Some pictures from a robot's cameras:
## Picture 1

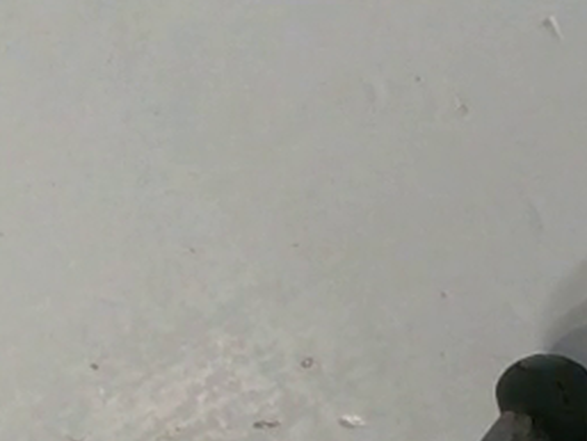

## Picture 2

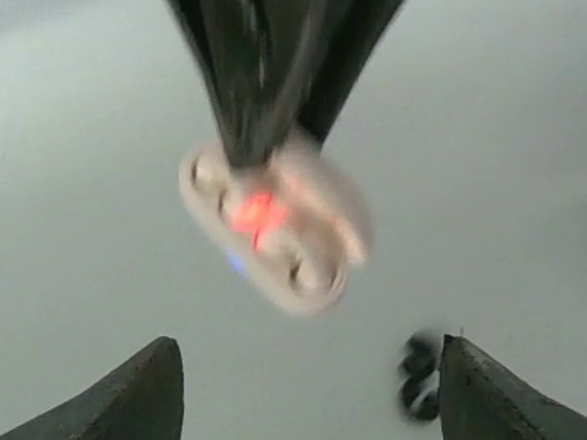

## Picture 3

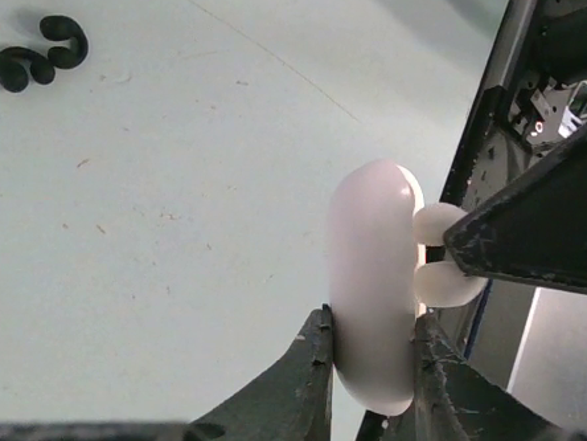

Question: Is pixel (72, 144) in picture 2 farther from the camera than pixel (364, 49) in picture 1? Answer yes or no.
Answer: Yes.

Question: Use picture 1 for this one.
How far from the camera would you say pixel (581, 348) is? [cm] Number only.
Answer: 15.6

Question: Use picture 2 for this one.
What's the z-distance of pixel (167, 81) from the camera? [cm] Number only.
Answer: 49.4

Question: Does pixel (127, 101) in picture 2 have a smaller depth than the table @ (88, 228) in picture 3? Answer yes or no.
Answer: No.

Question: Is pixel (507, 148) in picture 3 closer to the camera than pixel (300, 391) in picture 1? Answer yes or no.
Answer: No.

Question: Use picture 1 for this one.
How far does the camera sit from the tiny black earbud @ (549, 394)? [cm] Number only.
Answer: 15.0

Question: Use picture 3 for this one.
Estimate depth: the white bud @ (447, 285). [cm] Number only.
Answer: 14.8

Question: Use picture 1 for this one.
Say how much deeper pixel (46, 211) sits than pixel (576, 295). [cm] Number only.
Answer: 6.4

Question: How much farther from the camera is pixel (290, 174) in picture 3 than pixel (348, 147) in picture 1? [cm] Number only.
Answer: 22.2

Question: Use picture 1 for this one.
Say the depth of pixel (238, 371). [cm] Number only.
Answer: 19.8

